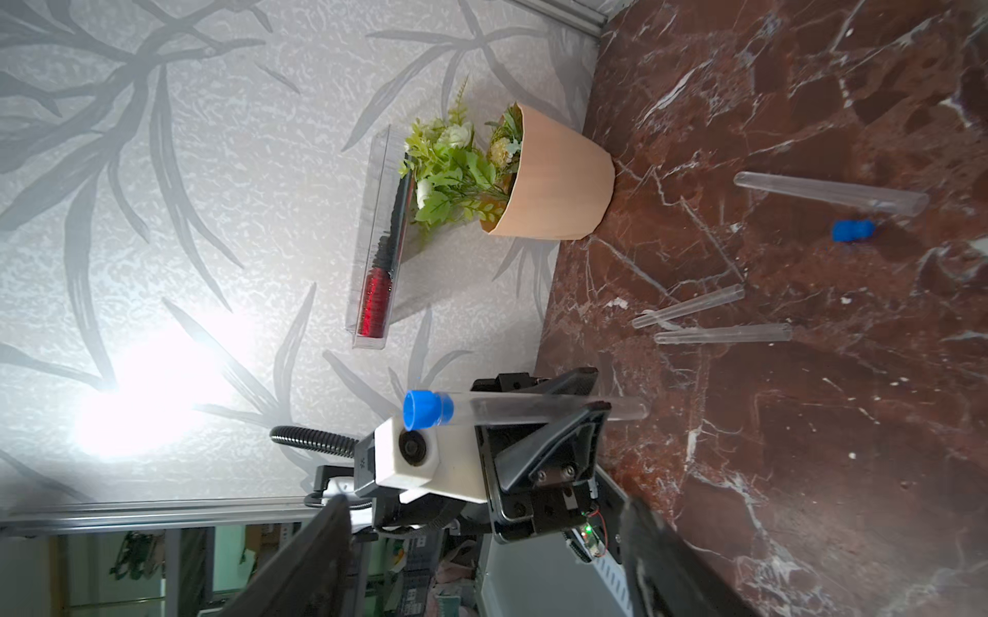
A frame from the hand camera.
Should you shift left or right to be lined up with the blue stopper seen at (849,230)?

right

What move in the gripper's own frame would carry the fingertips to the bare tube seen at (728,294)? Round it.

right by 0.26 m / down by 0.06 m / forward by 0.27 m

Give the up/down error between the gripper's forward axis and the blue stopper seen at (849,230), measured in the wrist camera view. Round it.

up by 0.02 m

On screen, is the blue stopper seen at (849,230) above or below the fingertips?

above

